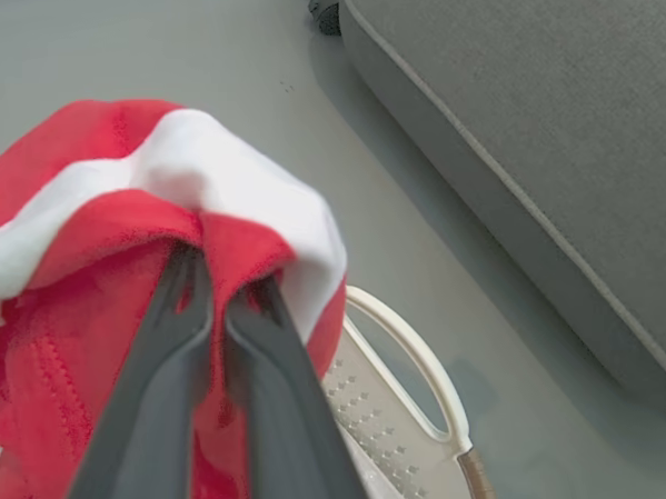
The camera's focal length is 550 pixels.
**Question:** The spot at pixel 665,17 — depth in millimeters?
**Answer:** 398 millimetres

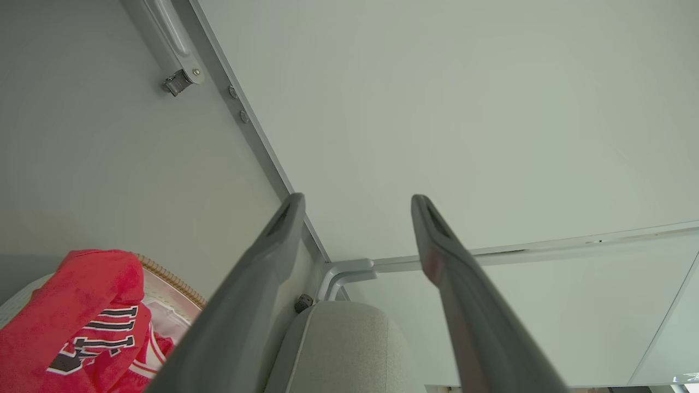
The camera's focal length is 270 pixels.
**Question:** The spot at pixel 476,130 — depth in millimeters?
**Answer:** 658 millimetres

